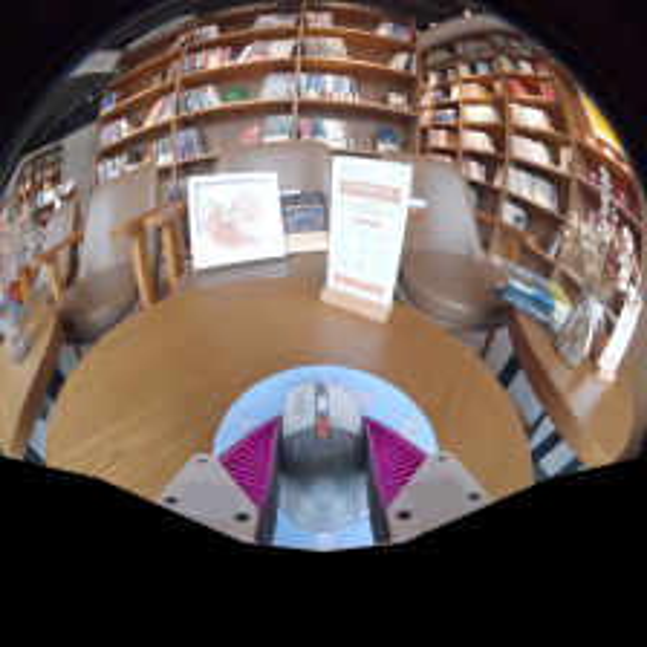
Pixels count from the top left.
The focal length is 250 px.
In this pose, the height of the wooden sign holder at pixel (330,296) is 1.8cm.
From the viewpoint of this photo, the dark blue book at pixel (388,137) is 144.1cm away.
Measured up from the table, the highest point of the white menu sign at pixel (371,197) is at 20.6cm.
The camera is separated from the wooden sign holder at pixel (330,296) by 38.4cm.
